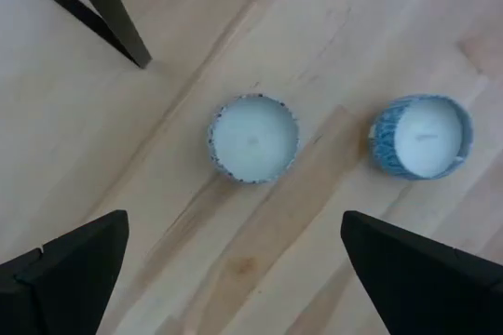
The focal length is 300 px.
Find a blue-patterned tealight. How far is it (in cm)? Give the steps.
Position in the image: (421, 136)
Endpoints: (421, 94), (421, 179)
Size in pixels = 179 - 94 = 85 px
Actual size ≈ 5.9 cm
Depth = focal length · actual size / size in pixels = 300 · 5.9 / 85 = 20.8 cm
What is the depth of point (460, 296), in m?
0.063
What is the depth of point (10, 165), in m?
0.214
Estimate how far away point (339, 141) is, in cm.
23.8
